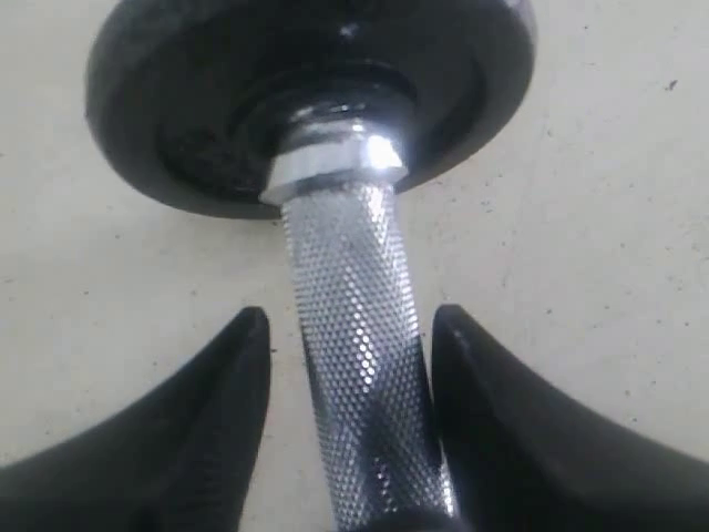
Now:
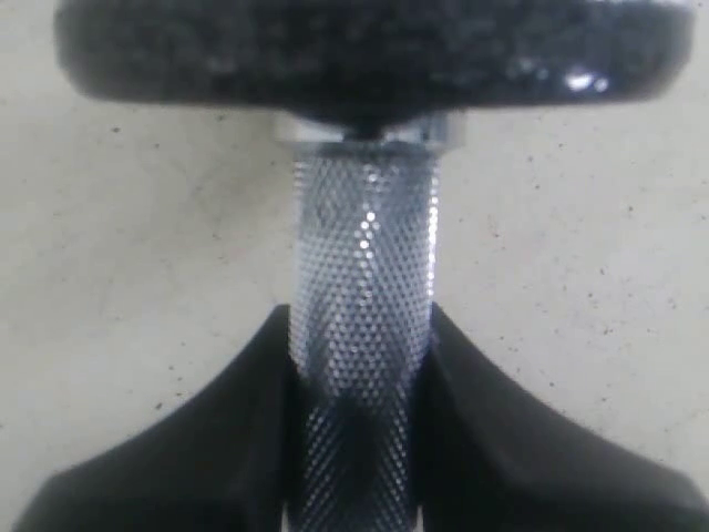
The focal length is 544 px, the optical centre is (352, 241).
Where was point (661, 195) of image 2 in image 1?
out of view
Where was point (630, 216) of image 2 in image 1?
out of view
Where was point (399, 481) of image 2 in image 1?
moved
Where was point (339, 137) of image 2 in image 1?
moved
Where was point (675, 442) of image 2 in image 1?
out of view
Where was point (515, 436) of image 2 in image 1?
on the gripper
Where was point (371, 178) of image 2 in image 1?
moved
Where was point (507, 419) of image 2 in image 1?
on the gripper
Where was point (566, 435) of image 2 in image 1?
on the gripper
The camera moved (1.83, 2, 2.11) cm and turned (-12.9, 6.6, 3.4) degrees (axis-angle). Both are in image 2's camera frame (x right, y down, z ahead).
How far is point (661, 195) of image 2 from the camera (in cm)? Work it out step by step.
Same point in image 1: out of view, so can't triangulate
Estimated depth ≈ 15.8 cm
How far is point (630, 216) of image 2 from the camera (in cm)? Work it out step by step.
Same point in image 1: out of view, so can't triangulate
Estimated depth ≈ 15.6 cm
